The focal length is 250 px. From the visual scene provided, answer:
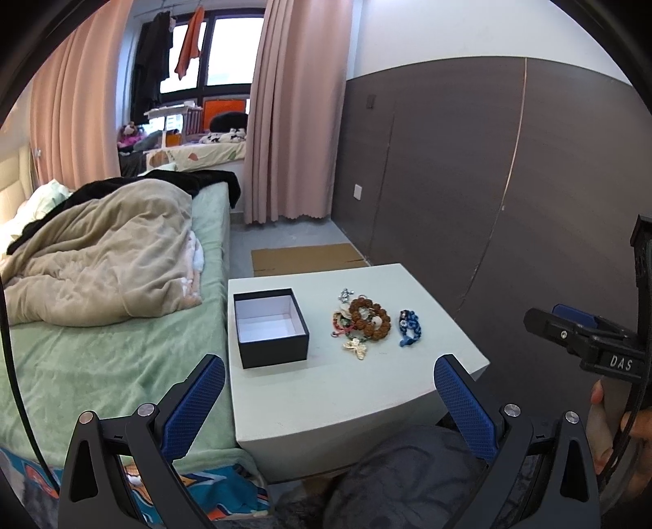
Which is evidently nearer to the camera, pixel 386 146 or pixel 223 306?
pixel 223 306

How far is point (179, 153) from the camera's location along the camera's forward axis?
1398mm

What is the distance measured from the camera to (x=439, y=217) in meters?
0.929

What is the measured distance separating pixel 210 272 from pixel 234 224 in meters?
1.423

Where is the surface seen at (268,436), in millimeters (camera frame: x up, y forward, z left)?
(-195, 270, 75)

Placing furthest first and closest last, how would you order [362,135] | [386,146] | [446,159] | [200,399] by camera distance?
[362,135] → [386,146] → [446,159] → [200,399]

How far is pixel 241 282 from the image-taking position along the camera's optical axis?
53.5cm

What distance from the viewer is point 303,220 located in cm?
202.7

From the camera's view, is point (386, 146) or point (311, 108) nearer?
point (386, 146)

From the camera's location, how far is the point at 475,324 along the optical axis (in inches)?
31.57

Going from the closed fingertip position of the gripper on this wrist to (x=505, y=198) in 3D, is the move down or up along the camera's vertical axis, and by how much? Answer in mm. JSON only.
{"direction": "up", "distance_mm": 302}

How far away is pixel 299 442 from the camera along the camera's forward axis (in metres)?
0.303

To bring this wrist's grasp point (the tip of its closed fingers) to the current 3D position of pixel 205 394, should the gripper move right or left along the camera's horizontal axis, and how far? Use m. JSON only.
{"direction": "left", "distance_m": 0.049}

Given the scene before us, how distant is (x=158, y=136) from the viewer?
1.552m

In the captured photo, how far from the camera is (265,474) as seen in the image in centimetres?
39.4

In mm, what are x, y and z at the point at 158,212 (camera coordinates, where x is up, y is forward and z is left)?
(210, 603, 506)

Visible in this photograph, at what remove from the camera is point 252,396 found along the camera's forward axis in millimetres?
318

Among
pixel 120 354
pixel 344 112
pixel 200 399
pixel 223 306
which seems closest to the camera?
pixel 200 399

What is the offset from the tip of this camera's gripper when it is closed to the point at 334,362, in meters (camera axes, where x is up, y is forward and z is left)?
(-0.093, 0.258, -0.011)

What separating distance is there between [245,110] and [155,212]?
6.693 ft

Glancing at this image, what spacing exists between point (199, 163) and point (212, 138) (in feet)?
0.837

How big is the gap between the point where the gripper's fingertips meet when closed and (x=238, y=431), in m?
0.239

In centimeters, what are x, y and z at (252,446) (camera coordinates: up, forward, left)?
(-21.8, 27.2, 10.0)

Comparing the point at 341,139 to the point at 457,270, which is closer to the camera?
the point at 457,270

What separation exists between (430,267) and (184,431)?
42.85 inches

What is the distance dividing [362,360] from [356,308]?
0.101m

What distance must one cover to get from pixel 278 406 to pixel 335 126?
182.7 centimetres
